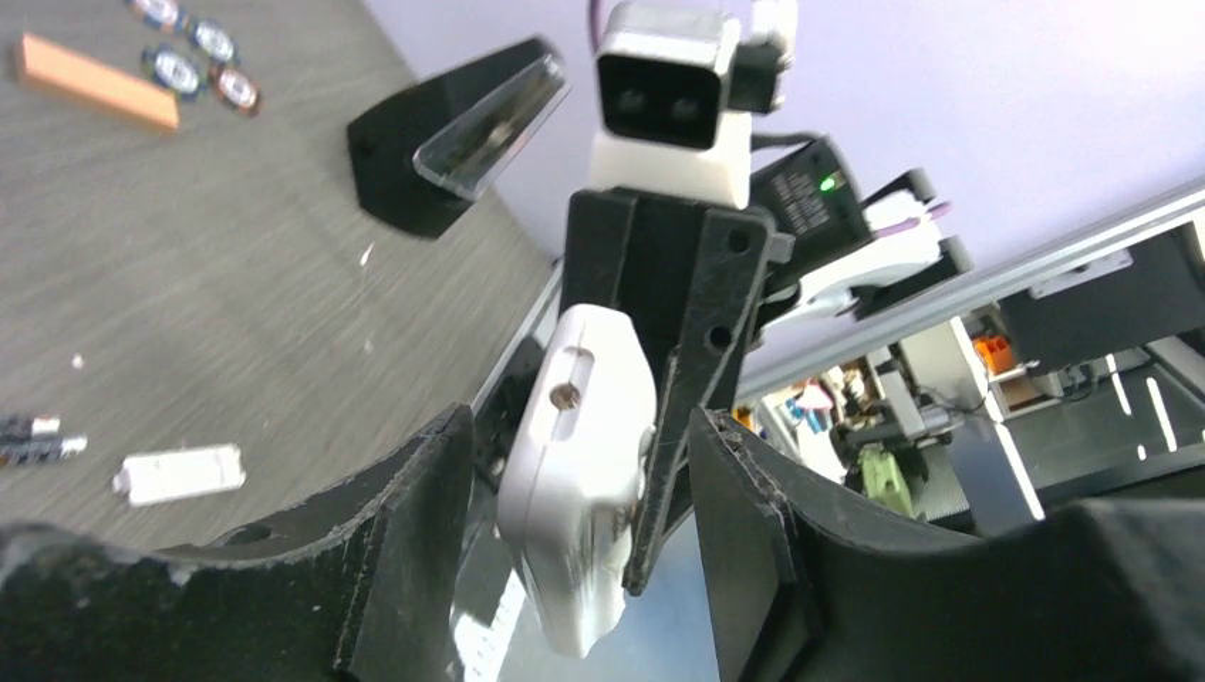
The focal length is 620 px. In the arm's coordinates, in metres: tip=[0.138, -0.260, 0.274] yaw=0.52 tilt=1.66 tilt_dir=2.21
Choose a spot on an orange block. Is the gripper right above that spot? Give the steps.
Orange block: pixel (60, 71)
Where the gripper would land: (78, 670)
Gap right in the picture ≈ -0.176 m
Gap up in the picture ≈ 0.258 m
Picture right, in the arm's axes = (cos(yaw), sin(yaw)) = (cos(0.52), sin(0.52)) = (0.868, 0.497)
Picture up, in the arm's axes = (-sin(yaw), cos(yaw)) = (-0.497, 0.868)
Move = gap right × picture right + gap up × picture up = -0.176 × (0.868, 0.497) + 0.258 × (-0.497, 0.868) = (-0.281, 0.136) m
Target = tip + move = (0.138, -0.260) + (-0.281, 0.136) = (-0.143, -0.124) m
Length of the move = √((-0.281)² + 0.136²) = 0.312 m
Lined up (within 0.02 m)? 0.312 ≥ 0.02, so no
